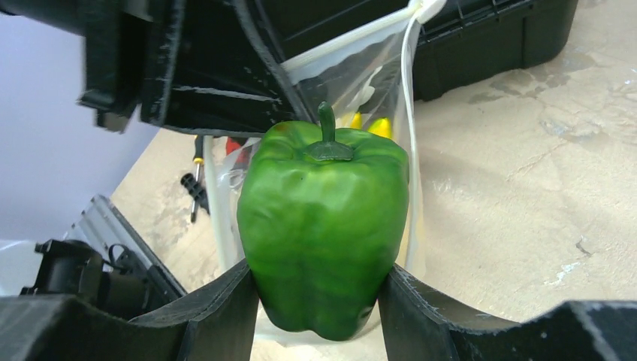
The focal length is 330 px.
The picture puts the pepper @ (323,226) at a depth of 10 cm.
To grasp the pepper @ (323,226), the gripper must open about 6 cm.
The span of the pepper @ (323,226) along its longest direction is 8 cm.
